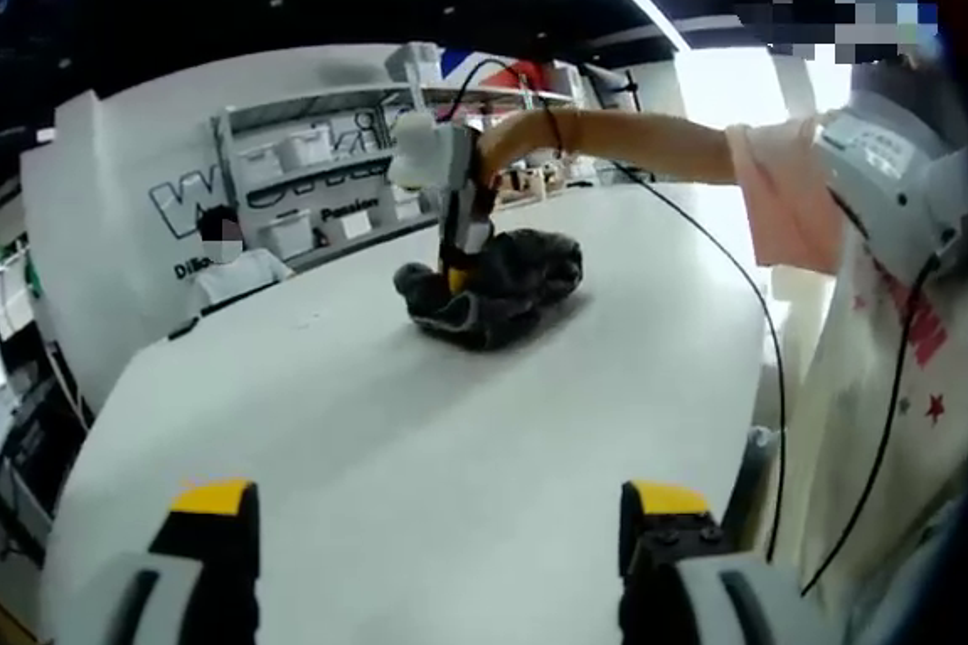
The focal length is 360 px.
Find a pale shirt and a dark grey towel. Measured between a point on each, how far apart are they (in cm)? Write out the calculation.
Pale shirt: pixel (223, 282), depth ≈ 153.5 cm
Dark grey towel: pixel (526, 270), depth ≈ 35.8 cm
Gap across the image ≈ 129.1 cm
Depth gap = 153.5 - 35.8 = 117.7 cm
Straight-line distance = √(gap across the image² + depth gap²) = √(129.1² + 117.7²) = 174.7 cm
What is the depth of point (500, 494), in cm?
18.1
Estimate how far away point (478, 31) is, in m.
2.981
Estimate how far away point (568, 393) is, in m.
0.252
